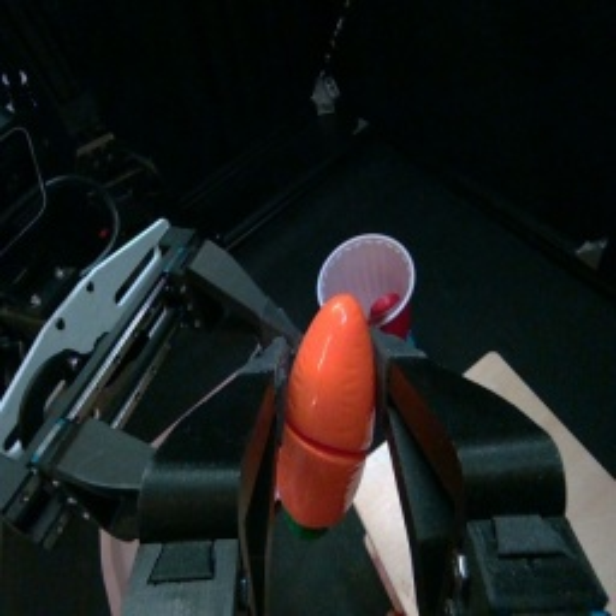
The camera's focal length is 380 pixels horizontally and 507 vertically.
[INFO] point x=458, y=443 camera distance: 7.6 cm
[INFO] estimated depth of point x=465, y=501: 7.2 cm
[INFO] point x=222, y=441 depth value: 8.0 cm
